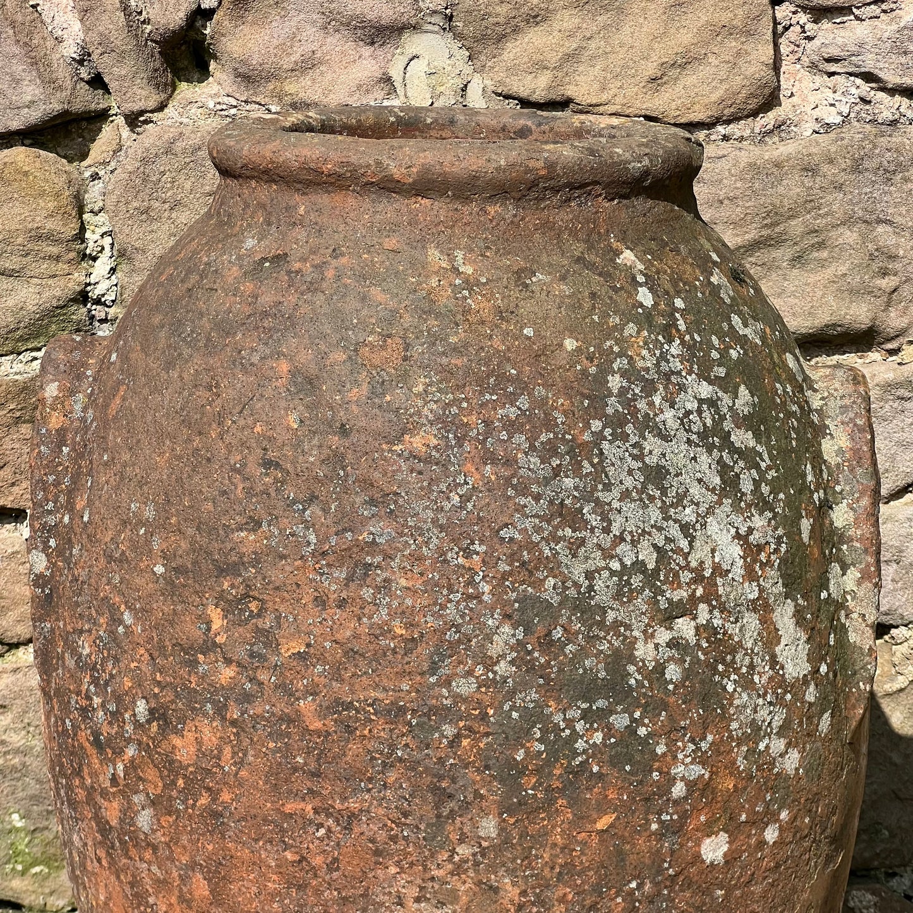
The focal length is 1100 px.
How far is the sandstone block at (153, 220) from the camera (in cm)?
168.6
